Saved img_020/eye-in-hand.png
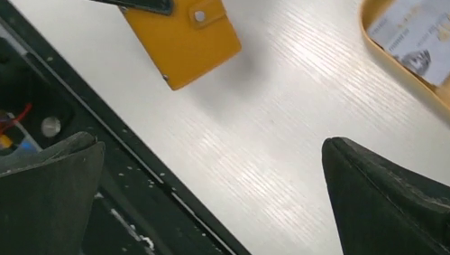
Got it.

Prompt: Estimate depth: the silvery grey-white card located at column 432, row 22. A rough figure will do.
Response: About 346 millimetres.

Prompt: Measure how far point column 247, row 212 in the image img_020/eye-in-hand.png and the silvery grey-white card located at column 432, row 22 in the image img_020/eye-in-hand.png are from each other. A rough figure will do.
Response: About 261 millimetres.

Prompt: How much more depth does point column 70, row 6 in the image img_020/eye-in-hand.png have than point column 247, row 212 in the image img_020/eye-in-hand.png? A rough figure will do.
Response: About 108 millimetres.

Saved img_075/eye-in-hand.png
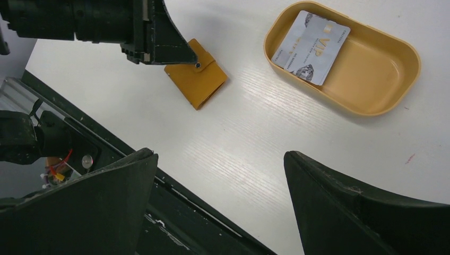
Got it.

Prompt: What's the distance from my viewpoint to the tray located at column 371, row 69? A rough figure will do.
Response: About 313 millimetres.

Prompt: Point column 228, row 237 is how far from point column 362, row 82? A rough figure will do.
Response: About 309 millimetres.

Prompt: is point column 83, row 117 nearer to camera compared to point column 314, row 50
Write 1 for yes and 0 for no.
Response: 0

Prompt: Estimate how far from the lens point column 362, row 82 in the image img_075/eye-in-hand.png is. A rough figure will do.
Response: About 316 millimetres.

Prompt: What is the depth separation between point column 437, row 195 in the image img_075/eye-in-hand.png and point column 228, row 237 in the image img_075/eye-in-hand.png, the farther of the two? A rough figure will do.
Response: About 86 millimetres.

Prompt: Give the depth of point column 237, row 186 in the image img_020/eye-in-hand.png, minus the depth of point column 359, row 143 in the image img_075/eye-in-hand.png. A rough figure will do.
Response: 121 millimetres.

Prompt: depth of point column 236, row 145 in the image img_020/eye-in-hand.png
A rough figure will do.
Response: About 439 millimetres.

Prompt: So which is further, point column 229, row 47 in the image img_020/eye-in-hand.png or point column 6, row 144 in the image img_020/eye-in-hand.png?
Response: Point column 6, row 144 in the image img_020/eye-in-hand.png.

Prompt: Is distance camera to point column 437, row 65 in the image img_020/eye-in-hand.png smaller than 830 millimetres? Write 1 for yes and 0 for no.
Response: 1

